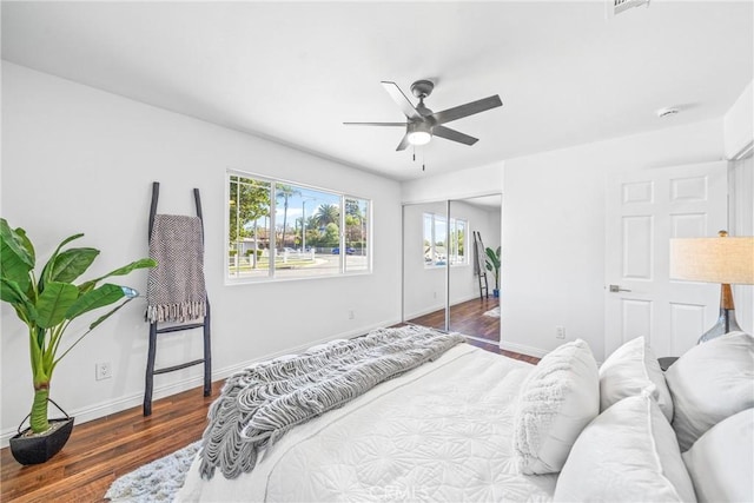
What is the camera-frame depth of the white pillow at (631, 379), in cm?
112.3
